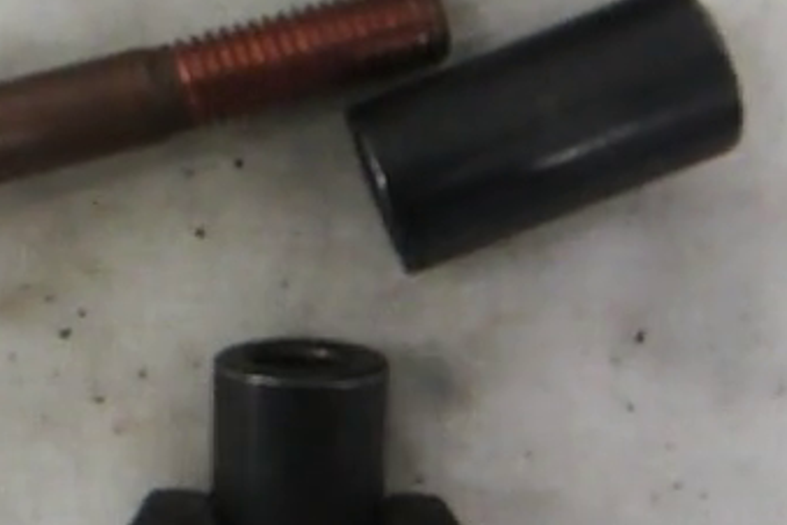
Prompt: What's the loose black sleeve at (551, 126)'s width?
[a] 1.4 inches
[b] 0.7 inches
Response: b

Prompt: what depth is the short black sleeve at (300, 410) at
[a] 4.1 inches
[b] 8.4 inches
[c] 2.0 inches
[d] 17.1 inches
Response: a

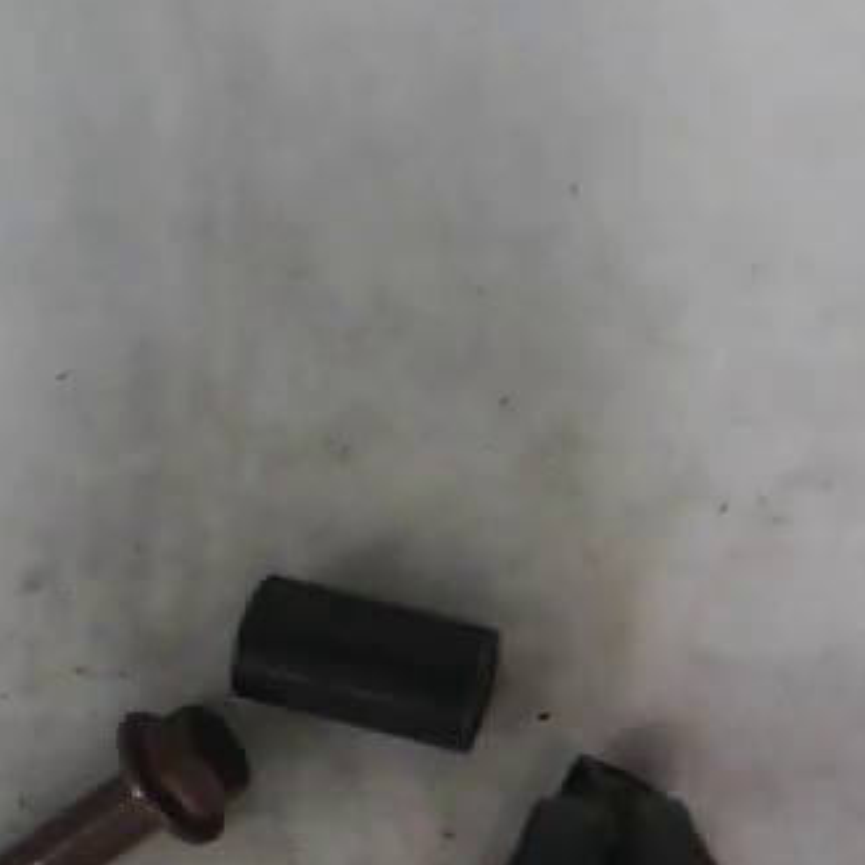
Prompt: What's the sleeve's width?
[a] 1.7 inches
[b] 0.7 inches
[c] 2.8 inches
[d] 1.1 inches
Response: b

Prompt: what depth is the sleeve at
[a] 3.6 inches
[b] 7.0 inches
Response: b

